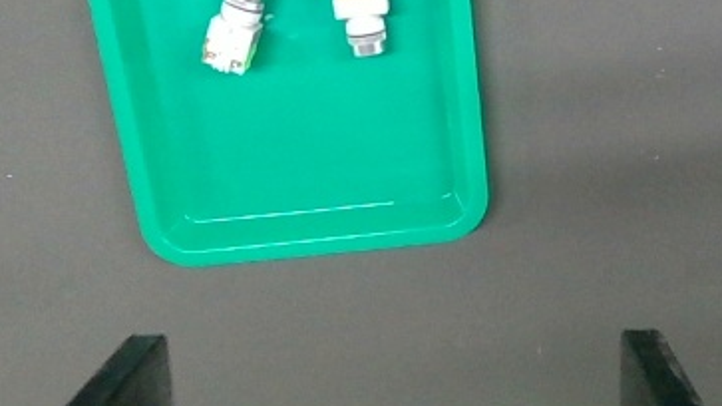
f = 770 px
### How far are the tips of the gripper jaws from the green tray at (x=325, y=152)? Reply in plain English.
Straight-line range from the fingertips to the green tray at (x=325, y=152): 439 mm.

